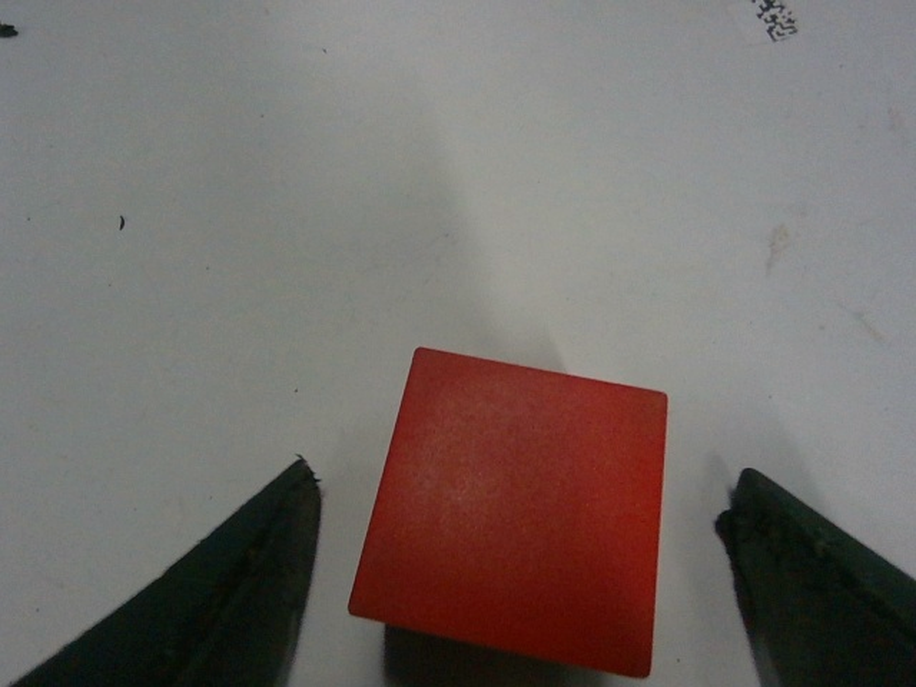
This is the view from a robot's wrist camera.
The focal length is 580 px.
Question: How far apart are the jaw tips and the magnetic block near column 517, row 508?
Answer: 0.022 m

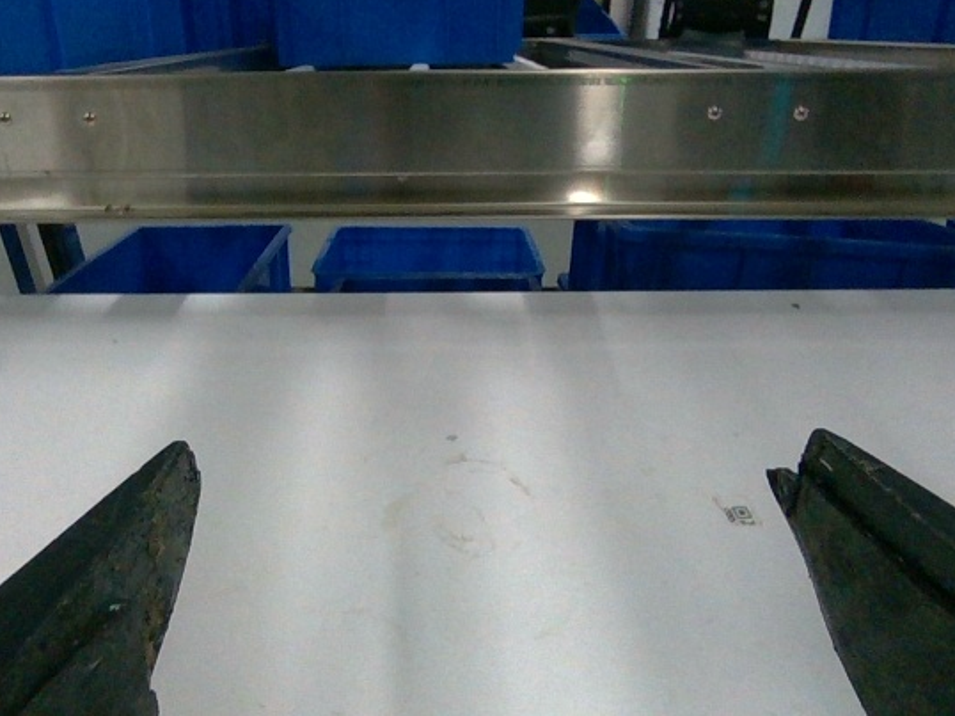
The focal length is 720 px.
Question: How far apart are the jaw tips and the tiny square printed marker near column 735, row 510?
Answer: 0.321 m

